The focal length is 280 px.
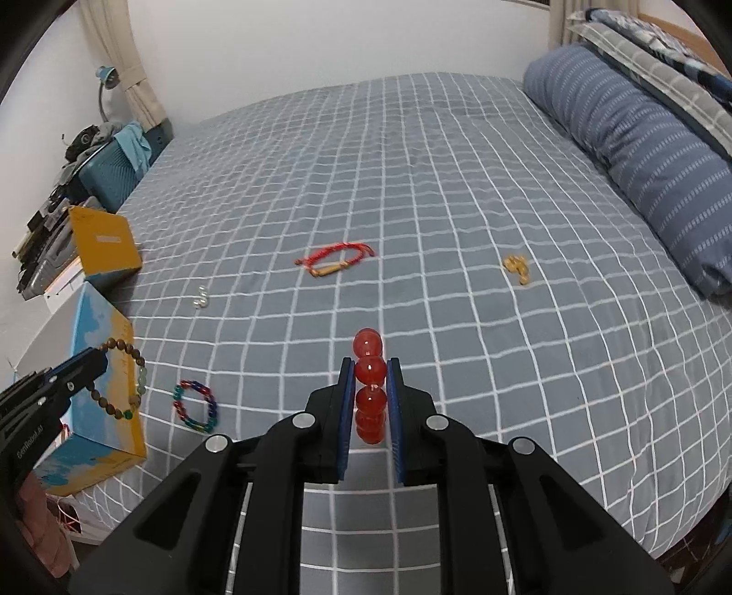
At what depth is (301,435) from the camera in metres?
0.068

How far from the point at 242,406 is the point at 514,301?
0.305 meters

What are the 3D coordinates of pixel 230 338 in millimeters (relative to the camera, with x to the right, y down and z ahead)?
(-167, 46, 298)

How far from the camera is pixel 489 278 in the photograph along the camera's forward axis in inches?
11.93

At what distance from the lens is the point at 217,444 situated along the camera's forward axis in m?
0.059

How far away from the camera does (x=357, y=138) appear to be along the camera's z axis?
1.984 ft

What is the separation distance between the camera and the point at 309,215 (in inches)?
16.96

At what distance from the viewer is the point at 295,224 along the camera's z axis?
42.1 centimetres

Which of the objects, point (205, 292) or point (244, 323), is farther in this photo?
point (205, 292)

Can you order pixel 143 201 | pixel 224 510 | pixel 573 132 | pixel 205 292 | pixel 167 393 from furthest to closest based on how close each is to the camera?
pixel 143 201 → pixel 573 132 → pixel 205 292 → pixel 167 393 → pixel 224 510

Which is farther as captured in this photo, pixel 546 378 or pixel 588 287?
pixel 588 287

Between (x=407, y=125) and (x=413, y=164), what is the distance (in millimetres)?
219

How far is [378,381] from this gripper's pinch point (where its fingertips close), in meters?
0.016

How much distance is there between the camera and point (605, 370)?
0.213m

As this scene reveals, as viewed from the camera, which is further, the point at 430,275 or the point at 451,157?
the point at 451,157

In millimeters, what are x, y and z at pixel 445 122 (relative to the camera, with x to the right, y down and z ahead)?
(189, -461, 619)

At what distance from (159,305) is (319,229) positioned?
282 mm

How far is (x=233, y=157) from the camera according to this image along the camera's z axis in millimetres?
678

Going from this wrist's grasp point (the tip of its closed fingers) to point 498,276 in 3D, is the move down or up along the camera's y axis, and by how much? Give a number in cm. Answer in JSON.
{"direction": "up", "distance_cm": 6.2}

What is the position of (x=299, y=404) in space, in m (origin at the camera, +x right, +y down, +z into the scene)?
(-0.068, 0.098, 0.243)

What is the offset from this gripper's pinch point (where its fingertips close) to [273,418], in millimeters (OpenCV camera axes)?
(-96, 76, 109)

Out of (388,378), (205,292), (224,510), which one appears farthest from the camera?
(205,292)

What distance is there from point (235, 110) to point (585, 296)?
1.252m

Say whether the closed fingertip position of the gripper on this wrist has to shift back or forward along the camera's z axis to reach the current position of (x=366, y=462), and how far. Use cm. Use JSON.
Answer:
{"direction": "forward", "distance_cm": 7.8}

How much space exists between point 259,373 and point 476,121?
0.773 meters

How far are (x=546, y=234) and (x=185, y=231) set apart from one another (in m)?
0.650

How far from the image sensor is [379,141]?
1.915 feet
